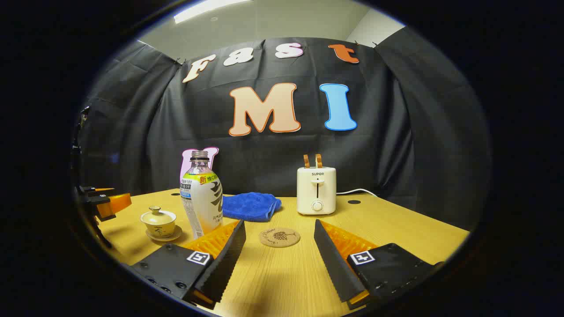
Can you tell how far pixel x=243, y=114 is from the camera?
About 69.0 centimetres from the camera.
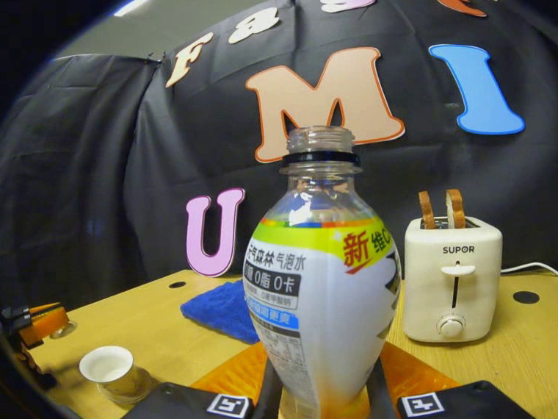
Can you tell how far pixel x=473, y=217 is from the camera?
About 38.2 centimetres from the camera.
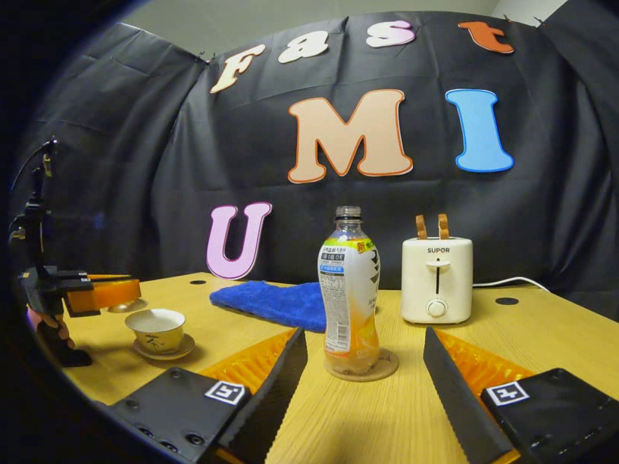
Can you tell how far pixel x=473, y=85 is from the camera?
About 49.3 centimetres from the camera.
